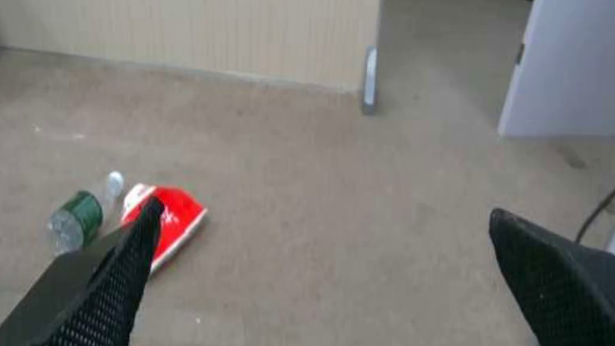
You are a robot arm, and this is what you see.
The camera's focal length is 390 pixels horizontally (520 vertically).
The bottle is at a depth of 62.2 centimetres.
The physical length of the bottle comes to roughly 16.2 centimetres.
